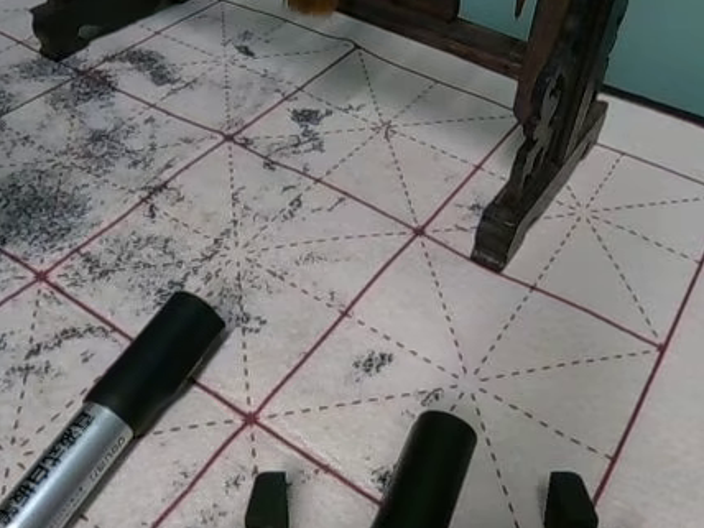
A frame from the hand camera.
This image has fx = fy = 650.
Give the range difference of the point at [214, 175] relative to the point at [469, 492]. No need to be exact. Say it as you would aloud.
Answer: ninety-five millimetres
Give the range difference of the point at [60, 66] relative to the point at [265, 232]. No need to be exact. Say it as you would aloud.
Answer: eighty-two millimetres
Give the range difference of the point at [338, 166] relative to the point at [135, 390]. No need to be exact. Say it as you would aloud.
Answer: ninety-two millimetres
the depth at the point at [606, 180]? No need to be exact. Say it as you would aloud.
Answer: two hundred seventy-four millimetres
